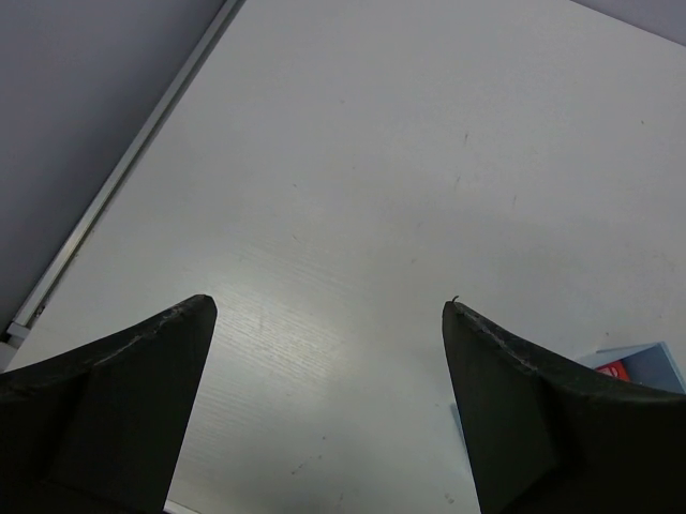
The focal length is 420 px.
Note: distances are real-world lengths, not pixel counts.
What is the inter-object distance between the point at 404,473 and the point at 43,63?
44.9 centimetres

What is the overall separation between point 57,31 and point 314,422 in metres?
0.383

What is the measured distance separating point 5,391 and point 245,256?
0.334 metres

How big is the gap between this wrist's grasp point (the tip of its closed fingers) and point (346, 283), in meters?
0.250

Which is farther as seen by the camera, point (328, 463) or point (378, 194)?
point (378, 194)

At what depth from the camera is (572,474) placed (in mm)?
66

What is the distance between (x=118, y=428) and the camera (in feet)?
0.292

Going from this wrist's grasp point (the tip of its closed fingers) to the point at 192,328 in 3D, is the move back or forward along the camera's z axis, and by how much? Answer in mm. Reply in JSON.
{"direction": "back", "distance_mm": 19}

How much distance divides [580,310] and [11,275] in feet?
1.784

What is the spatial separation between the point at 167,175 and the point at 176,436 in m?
0.346

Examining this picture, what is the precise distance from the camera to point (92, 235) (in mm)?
388

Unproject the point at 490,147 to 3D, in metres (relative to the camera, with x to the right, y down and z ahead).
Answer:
(0.162, -0.125, 0.460)

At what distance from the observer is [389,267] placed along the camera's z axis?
1.339 ft

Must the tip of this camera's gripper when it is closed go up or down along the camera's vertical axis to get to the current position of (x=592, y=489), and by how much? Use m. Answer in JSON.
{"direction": "down", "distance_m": 0.019}

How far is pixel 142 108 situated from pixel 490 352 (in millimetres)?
483

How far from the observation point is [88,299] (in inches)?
14.58

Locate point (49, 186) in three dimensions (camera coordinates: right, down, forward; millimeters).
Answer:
(-274, -69, 390)

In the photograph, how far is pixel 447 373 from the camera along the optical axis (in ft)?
1.259

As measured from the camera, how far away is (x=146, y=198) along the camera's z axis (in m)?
0.403

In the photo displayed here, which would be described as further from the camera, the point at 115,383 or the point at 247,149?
the point at 247,149

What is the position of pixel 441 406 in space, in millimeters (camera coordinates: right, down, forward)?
(88, 130, 375)

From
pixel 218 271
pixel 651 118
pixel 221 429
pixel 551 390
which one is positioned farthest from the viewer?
pixel 651 118

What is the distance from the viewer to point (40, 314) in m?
0.370

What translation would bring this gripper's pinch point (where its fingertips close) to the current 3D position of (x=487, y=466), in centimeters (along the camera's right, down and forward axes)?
(4.1, 3.4, -4.7)

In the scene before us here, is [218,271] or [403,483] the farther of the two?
[218,271]

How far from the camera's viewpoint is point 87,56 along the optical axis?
1.218 feet

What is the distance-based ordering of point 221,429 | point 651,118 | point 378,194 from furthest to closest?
1. point 651,118
2. point 378,194
3. point 221,429
